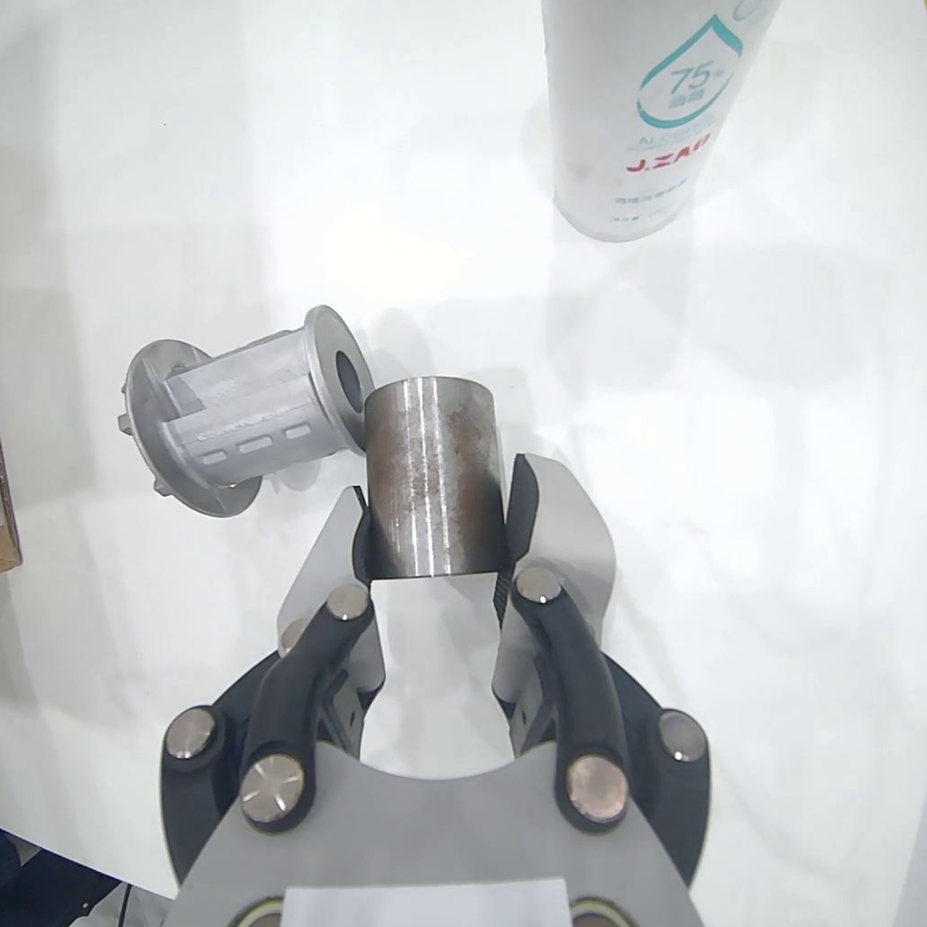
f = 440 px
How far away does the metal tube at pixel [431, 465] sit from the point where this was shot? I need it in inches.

It's 4.2 inches away.

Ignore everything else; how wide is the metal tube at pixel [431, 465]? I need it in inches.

1.4 inches

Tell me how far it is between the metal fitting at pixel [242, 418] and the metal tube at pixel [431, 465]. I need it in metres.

About 0.059 metres, straight-line.

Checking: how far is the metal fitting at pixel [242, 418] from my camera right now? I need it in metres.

0.124 metres, roughly.

